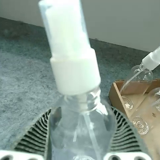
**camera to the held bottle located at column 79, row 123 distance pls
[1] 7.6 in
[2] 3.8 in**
2

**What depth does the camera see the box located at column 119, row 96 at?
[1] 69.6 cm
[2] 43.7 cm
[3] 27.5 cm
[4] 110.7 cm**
3

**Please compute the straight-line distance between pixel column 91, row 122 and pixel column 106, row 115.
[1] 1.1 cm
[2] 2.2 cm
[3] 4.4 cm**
1

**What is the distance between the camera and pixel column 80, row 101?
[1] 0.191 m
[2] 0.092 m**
2

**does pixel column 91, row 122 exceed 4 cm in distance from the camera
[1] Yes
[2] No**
1

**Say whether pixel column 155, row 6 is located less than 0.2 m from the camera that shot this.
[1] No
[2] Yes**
1

